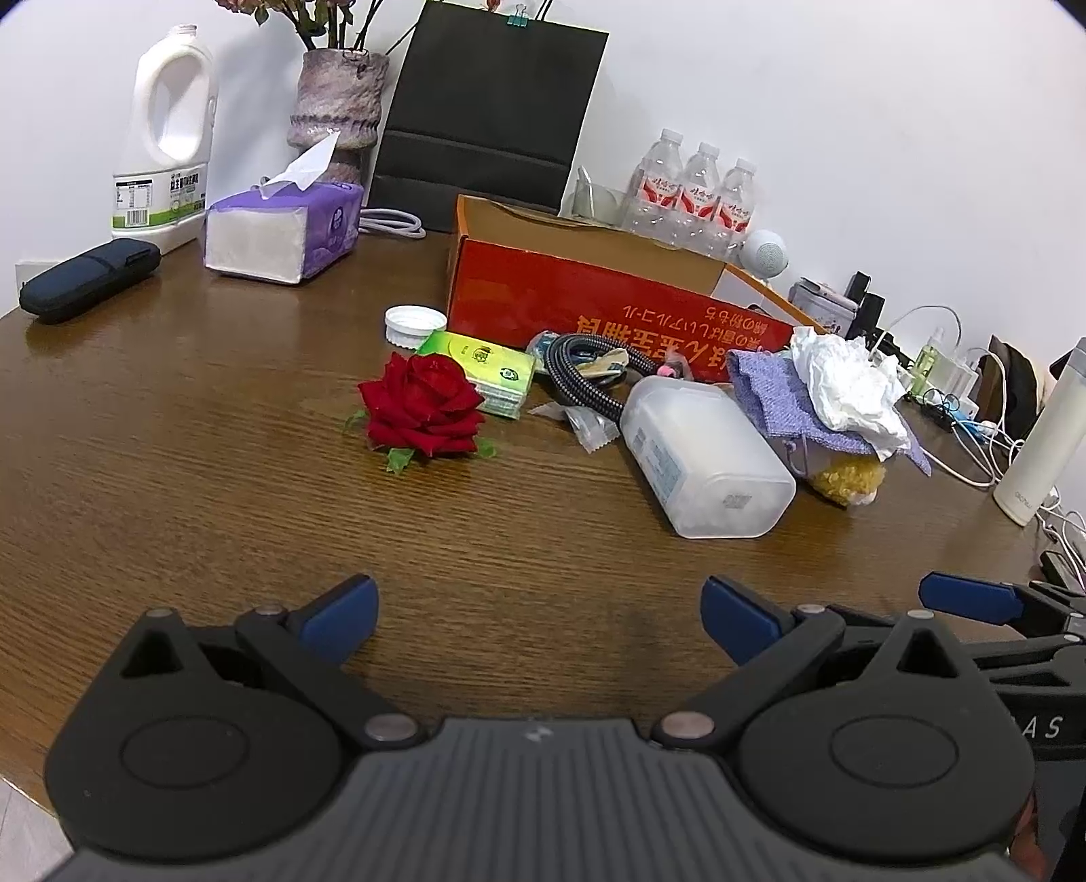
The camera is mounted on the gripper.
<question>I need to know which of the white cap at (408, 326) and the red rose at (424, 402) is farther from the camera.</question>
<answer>The white cap</answer>
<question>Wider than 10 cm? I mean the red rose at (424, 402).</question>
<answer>No</answer>
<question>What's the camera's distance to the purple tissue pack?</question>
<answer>33.4 cm</answer>
